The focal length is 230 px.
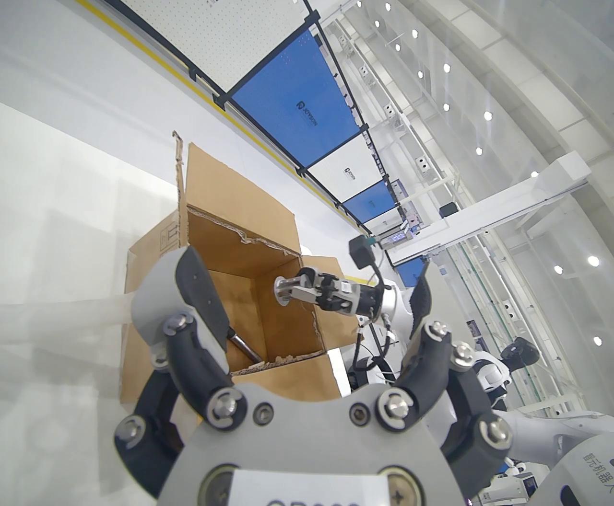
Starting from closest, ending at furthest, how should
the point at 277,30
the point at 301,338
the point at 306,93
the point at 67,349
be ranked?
the point at 67,349 < the point at 301,338 < the point at 277,30 < the point at 306,93

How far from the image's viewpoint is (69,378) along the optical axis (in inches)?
10.02

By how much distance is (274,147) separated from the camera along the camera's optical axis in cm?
284.1

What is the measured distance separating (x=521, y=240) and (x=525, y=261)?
0.58 meters

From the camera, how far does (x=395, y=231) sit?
5.75 m

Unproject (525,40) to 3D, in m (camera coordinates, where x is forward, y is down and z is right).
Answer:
(3.650, -3.993, 4.002)

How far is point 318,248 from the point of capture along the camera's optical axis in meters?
2.81

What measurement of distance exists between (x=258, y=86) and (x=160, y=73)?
863 mm

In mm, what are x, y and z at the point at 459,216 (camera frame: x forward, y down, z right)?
(5166, -841, 3389)

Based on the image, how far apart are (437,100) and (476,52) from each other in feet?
5.33

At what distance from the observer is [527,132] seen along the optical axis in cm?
451.9

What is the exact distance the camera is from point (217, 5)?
1552 millimetres

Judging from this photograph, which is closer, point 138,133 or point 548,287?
point 138,133

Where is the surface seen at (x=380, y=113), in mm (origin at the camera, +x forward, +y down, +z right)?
(5974, -3718, 1814)

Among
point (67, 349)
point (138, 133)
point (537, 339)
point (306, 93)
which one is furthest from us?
point (537, 339)

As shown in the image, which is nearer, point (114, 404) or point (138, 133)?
point (114, 404)

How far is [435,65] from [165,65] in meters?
6.45

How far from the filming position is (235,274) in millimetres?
562

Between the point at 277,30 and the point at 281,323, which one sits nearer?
the point at 281,323

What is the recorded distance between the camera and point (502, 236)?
597.1cm

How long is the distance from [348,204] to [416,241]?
2429 millimetres

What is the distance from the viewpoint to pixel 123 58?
1.35 metres

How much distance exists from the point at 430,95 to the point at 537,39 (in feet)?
9.48
